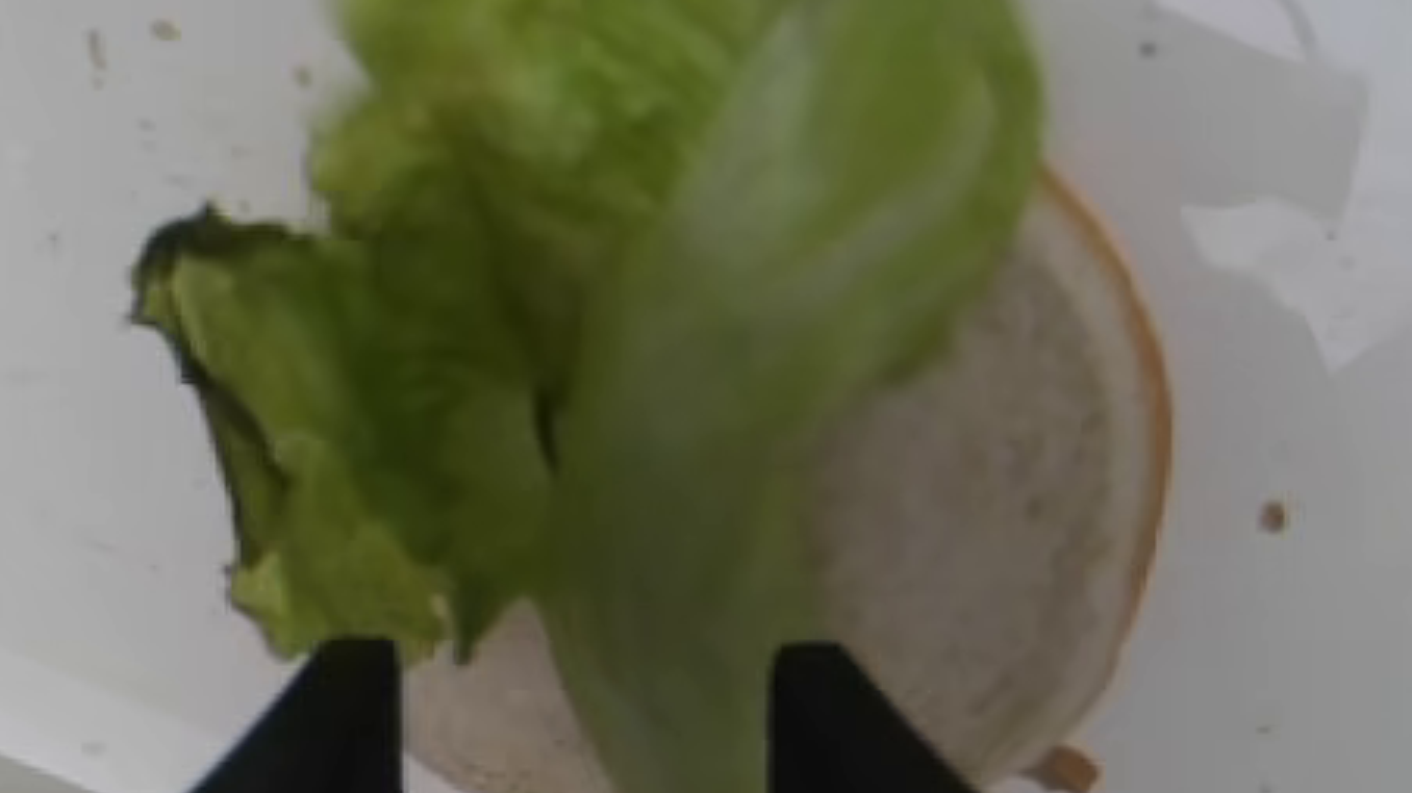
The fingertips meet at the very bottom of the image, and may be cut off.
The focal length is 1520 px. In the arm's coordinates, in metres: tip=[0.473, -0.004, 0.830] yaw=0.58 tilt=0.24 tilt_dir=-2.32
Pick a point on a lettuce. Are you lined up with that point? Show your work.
Lettuce: pixel (682, 157)
Spot straight below the gripper: (697, 444)
Error right in the image ≈ 0.000 m
Error up in the image ≈ 0.040 m
Image right, in the arm's axes = (cos(yaw), sin(yaw)) = (cos(0.58), sin(0.58)) = (0.836, 0.548)
Image up, in the arm's axes = (-sin(yaw), cos(yaw)) = (-0.548, 0.836)
Move = error right · image right + error up · image up = 0.000 · (0.836, 0.548) + 0.040 · (-0.548, 0.836) = (-0.022, 0.033) m
New position = tip + move = (0.473, -0.004) + (-0.022, 0.033) = (0.451, 0.029) m
Distance to move = √((-0.022)² + 0.033²) = 0.040 m
Lined up (within 0.02 m)? 0.040 ≥ 0.02, so no
